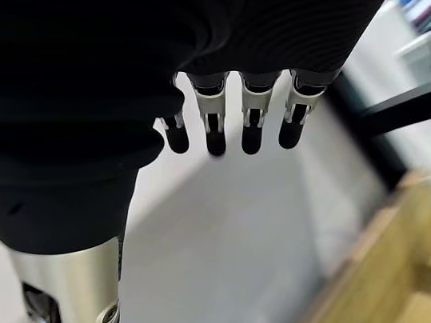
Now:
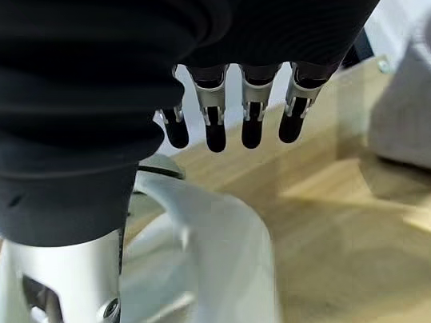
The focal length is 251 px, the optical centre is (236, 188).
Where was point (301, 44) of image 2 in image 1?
on the gripper
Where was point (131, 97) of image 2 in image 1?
on the gripper
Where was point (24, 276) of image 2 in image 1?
on the gripper
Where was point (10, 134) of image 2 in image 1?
on the gripper
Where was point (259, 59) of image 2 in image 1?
on the gripper
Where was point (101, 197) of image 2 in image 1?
on the gripper
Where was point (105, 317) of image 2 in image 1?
on the gripper
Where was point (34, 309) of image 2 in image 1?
on the gripper
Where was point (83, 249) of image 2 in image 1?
on the gripper
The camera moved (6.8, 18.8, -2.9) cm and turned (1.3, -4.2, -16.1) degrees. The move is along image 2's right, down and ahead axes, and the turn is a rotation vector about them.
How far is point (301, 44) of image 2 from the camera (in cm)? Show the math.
Match in image 1: it moves with the camera, so can't triangulate
Estimated depth ≈ 7.5 cm
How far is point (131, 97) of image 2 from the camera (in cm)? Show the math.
Match in image 1: it moves with the camera, so can't triangulate
Estimated depth ≈ 5.2 cm
